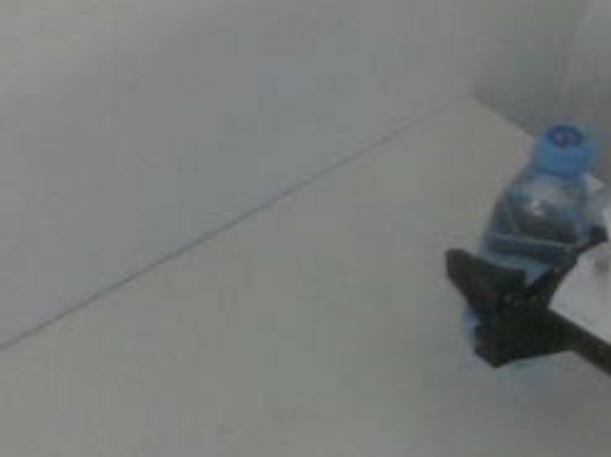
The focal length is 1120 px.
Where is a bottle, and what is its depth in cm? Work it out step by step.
Pixel: (535, 233)
Endpoints: (515, 265), (592, 144)
Size in the image = √((592 − 515)² + (265 − 144)²) = 143 px
Physical size ≈ 8.2 cm
Depth = focal length × physical size ÷ size in the image = 1120 × 8.2 ÷ 143 = 64.2 cm
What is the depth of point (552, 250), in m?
0.652
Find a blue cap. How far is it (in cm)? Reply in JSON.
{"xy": [562, 146], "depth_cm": 63.6}
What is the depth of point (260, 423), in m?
0.695
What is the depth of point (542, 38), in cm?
97.2
